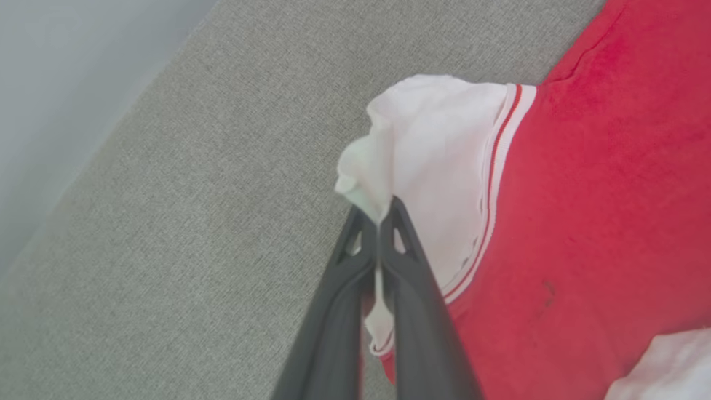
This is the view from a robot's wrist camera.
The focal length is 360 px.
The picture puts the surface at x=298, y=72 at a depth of 24 centimetres.
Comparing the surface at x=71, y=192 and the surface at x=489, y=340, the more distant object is the surface at x=71, y=192.
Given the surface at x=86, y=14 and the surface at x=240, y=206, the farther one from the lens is the surface at x=86, y=14.
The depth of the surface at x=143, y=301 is 26 centimetres.
